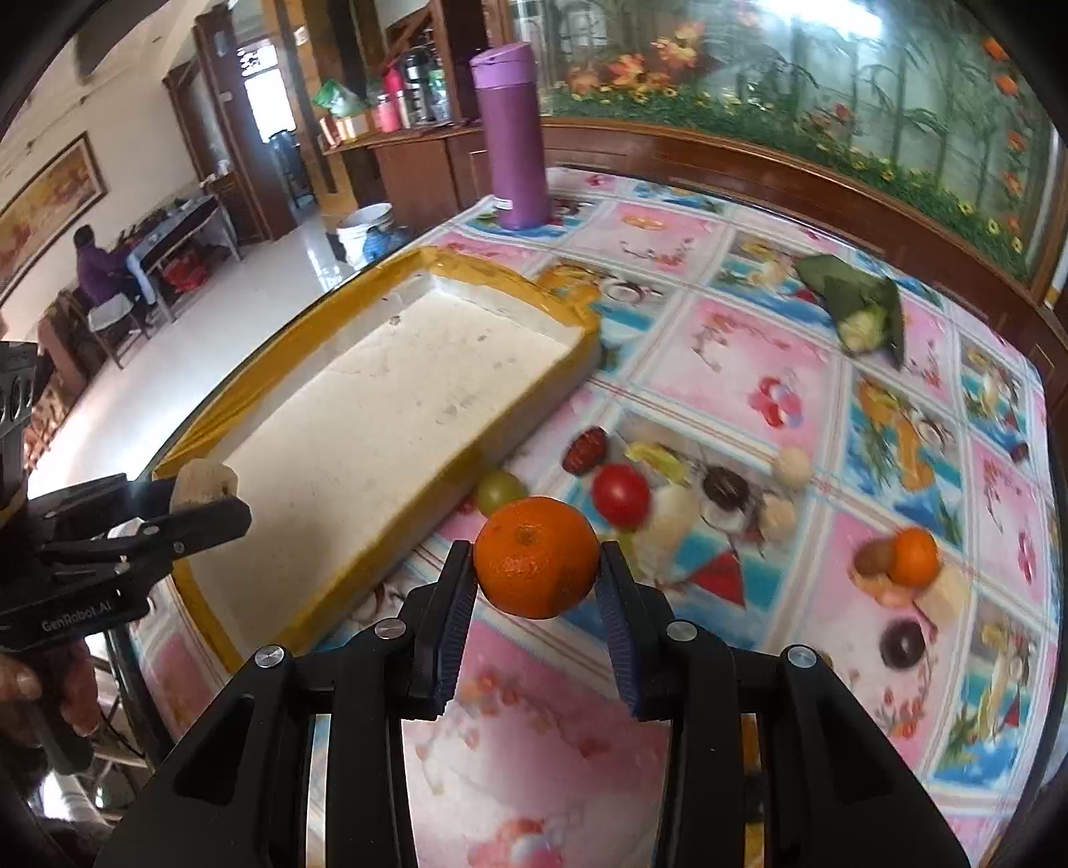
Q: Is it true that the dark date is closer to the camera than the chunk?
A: No.
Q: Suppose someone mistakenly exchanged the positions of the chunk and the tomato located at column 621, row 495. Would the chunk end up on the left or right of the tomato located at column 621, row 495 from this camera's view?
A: Right.
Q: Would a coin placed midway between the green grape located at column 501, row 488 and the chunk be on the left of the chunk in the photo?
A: No.
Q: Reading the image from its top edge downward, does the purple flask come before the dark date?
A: Yes.
